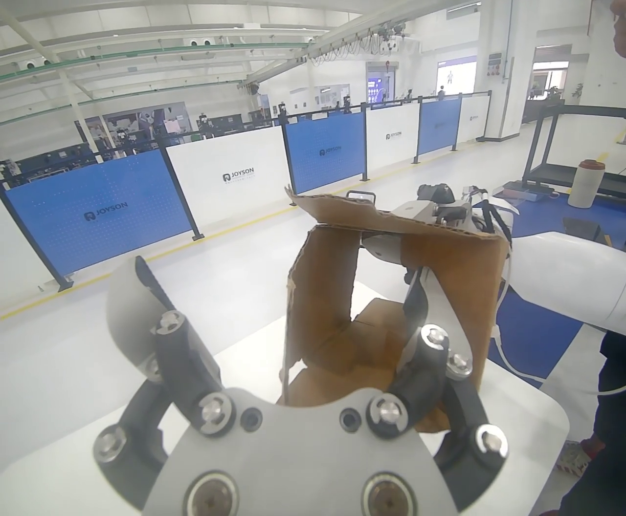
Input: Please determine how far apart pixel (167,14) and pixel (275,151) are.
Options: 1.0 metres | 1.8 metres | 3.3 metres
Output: 3.3 metres
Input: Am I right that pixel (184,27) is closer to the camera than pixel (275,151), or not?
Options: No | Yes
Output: No
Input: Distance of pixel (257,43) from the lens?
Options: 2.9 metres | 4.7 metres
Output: 4.7 metres
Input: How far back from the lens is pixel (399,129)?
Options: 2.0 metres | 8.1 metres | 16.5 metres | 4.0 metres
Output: 4.0 metres
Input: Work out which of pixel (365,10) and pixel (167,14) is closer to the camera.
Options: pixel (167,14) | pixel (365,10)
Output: pixel (167,14)
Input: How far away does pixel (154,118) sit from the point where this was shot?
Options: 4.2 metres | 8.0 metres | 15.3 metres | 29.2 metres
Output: 4.2 metres
